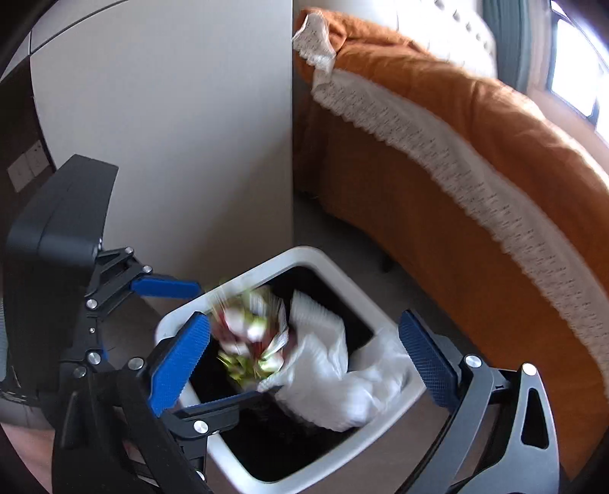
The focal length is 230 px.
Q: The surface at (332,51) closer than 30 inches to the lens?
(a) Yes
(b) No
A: a
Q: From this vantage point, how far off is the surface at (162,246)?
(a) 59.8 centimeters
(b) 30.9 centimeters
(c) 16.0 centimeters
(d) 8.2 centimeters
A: b
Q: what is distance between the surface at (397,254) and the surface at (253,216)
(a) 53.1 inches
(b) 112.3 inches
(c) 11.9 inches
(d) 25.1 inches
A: c
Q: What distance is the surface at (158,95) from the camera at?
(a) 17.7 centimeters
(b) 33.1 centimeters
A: a
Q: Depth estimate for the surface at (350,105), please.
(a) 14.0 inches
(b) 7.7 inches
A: a
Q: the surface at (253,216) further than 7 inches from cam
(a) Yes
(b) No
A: a
